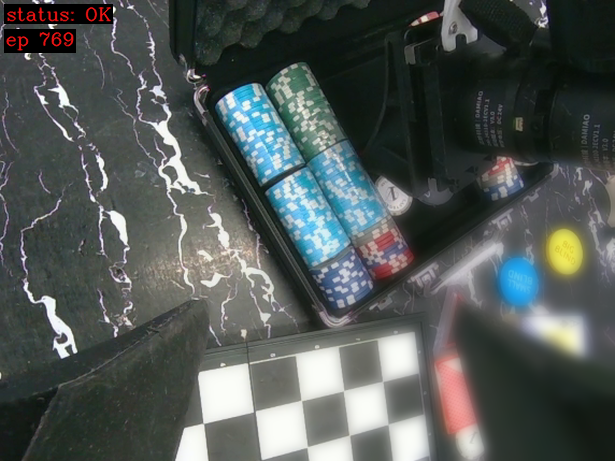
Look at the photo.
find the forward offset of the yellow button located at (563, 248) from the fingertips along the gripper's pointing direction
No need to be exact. 22cm
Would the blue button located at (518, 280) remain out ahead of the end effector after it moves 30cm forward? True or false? false
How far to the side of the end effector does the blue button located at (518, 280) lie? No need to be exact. 19cm to the right
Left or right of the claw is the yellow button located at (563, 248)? right
